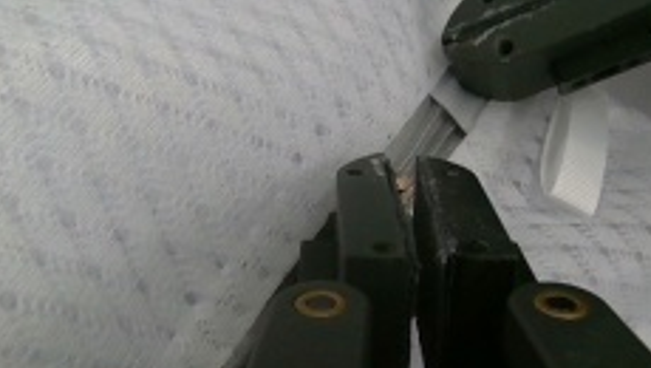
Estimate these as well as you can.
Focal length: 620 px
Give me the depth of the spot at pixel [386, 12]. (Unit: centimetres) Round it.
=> 13
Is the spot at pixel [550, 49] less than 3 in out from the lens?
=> no
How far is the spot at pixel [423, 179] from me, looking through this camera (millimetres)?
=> 96
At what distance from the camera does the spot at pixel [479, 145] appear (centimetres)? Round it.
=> 14
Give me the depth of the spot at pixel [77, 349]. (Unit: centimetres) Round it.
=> 9
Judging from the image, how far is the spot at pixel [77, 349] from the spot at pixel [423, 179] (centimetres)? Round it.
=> 6
